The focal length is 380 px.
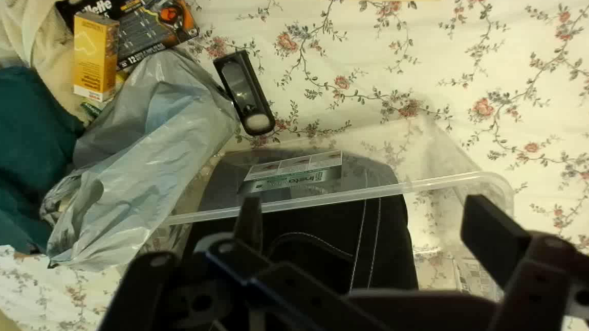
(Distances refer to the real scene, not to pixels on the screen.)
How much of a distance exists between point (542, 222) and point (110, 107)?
0.813 m

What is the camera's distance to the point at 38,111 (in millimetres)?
601

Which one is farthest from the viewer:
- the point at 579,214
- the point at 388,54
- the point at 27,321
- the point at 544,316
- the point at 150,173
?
the point at 27,321

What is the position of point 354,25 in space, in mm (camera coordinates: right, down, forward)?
(93, -218, 580)

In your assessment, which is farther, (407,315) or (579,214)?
(579,214)

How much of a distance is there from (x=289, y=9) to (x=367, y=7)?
0.117 meters

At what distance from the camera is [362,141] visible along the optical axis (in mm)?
687

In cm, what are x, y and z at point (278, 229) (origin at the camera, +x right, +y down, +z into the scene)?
(-2.3, 9.1, 53.8)

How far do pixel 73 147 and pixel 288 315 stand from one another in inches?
27.73

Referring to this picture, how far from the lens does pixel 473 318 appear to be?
87 mm

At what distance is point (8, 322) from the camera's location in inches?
41.42

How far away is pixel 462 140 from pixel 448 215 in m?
0.159

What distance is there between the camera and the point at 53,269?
91.8 cm

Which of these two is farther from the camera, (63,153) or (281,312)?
(63,153)

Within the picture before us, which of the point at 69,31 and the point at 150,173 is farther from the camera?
the point at 69,31

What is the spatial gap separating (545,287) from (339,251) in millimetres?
459

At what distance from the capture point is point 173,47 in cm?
63.2

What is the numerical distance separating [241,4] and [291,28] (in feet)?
0.282

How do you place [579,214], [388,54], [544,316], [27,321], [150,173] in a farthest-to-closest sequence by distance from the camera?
[27,321]
[579,214]
[388,54]
[150,173]
[544,316]

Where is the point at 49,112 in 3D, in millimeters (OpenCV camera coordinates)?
(-407, -89, 623)

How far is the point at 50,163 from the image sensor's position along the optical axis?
622 mm

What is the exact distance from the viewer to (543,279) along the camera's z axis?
92 millimetres

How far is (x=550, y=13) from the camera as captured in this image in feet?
1.762
